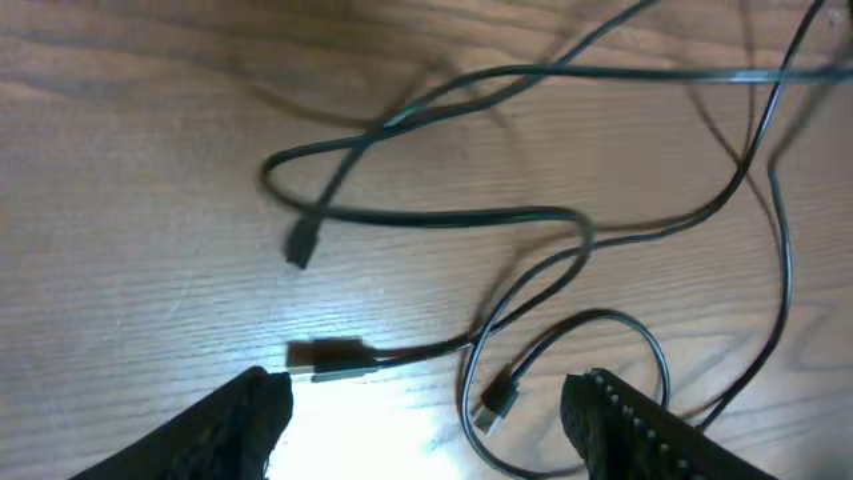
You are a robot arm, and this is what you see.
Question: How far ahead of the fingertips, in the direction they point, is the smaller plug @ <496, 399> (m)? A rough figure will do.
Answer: 0.12

